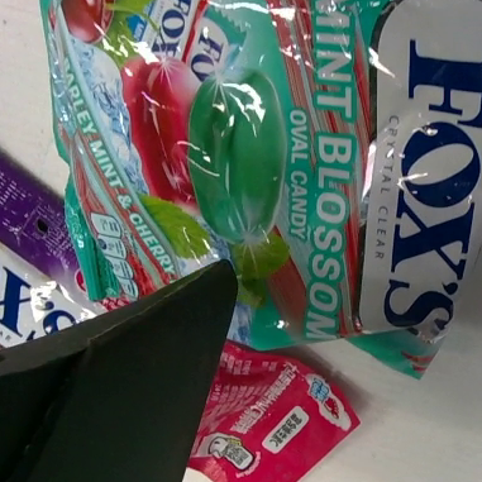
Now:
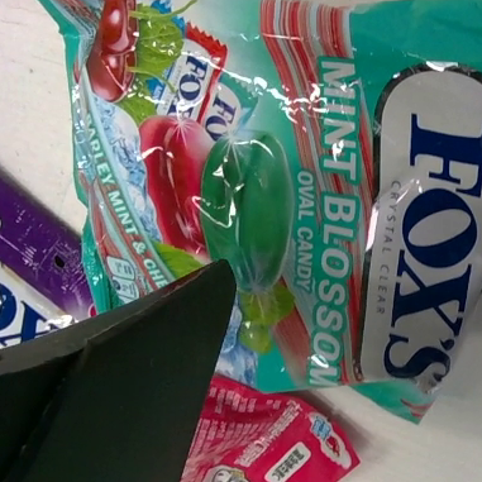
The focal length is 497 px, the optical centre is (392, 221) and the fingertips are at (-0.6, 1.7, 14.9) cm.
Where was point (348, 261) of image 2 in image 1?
[345, 205]
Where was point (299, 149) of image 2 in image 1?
[291, 86]
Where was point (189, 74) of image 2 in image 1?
[172, 9]
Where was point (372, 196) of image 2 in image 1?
[369, 134]
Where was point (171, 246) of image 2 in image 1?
[158, 198]
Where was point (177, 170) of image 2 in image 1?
[162, 115]
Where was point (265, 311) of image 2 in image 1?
[258, 264]
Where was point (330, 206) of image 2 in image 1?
[325, 147]
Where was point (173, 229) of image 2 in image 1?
[160, 180]
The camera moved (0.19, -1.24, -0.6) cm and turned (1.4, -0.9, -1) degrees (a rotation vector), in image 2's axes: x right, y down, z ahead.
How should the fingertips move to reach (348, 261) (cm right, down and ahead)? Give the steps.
Match in image 1: (345, 205)
Lens distortion: small
Corrected for the turn = (345, 205) rotated by (-1.4, 0.9, 1) degrees = (353, 216)
Disparity in y = 216 - 261 = -45 px
Pixels from centre = 216 - 221 = -5 px
Depth = (focal length * move down - pixels from centre * move ahead) / disparity = (497 * (-1.24) - (-5) * (-0.6)) / (-45) = (-616.28 - 3) / (-45) = -619.28 / (-45) = 13.8 cm
Right of the camera = (x - centre x) * depth / focal length = (348 - 392) * 13.8 / 497 = -1.2 cm
Down from the camera = (y - centre y) * depth / focal length = (261 - 221) * 13.8 / 497 = 1.1 cm
From the fingertips = (right, down, depth) - fingertips = (-1.2, 1.1, 13.8) - (-0.6, 1.7, 14.9) = (-0.6, -0.6, -1.1) cm
Between the fingers? maybe
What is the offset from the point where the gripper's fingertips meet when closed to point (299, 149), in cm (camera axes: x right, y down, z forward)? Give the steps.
Match in image 1: (291, 86)
Lens distortion: small
Corrected for the turn = (291, 86) rotated by (-1.4, 0.9, 1) degrees = (302, 98)
Disparity in y = 98 - 149 = -51 px
Pixels from centre = 98 - 221 = -123 px
Depth = (focal length * move down - pixels from centre * move ahead) / disparity = (497 * (-1.24) - (-123) * (-0.6)) / (-51) = (-616.28 - 73.8) / (-51) = -690.08 / (-51) = 13.5 cm
Right of the camera = (x - centre x) * depth / focal length = (299 - 392) * 13.5 / 497 = -2.5 cm
Down from the camera = (y - centre y) * depth / focal length = (149 - 221) * 13.5 / 497 = -2.0 cm
From the fingertips = (right, down, depth) - fingertips = (-2.5, -2.0, 13.5) - (-0.6, 1.7, 14.9) = (-1.9, -3.7, -1.4) cm
Between the fingers? no
